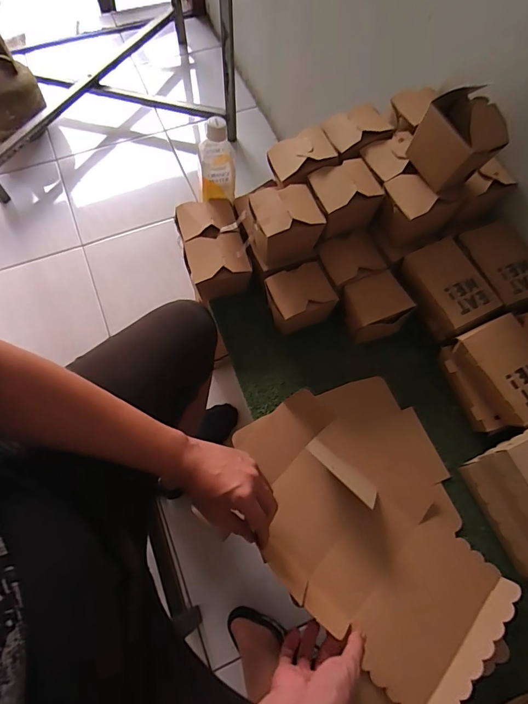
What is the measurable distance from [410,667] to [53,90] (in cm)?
190.2

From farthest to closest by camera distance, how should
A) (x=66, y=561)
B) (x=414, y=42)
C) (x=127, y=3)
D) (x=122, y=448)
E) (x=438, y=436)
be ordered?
(x=127, y=3) > (x=414, y=42) > (x=438, y=436) > (x=122, y=448) > (x=66, y=561)

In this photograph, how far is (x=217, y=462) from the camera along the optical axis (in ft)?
1.625

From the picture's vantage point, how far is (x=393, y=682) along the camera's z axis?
0.505 m

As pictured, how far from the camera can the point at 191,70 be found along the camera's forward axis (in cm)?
179.7

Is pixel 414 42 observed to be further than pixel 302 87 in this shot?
No

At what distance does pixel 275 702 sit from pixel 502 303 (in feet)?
1.968

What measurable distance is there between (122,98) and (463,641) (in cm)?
181.2

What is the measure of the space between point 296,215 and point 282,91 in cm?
121.3

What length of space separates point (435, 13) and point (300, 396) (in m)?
1.169

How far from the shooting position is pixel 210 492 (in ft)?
1.582

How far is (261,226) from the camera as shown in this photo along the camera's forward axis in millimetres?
586

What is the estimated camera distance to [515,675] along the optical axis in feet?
1.790

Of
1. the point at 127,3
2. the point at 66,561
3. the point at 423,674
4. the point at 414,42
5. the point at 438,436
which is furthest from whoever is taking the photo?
the point at 127,3

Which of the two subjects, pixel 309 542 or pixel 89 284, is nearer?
pixel 309 542

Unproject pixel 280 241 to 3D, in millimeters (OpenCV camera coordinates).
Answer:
(25, -169, 605)

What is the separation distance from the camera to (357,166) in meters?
0.629

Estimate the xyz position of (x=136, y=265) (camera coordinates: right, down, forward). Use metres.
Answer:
(-0.414, -0.281, 1.287)

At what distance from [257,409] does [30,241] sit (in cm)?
109.7

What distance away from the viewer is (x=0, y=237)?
1.318m

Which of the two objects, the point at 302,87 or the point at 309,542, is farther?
the point at 302,87

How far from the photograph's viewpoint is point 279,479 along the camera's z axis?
1.977 feet

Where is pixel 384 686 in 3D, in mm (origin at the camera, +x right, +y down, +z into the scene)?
(153, 425, 505)
